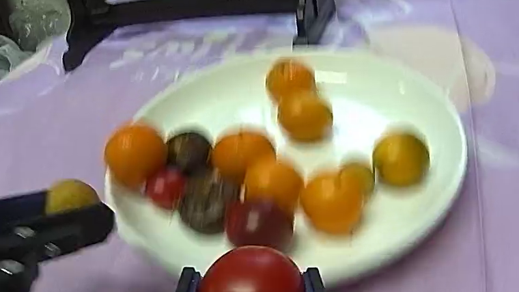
What's the orange seen at (133, 150)'s width? -> About 1.7 inches
How far is the orange seen at (133, 150) from me, looking through this camera? -> About 10.7 inches
Estimate depth: the white oval plate. -> About 13.2 inches
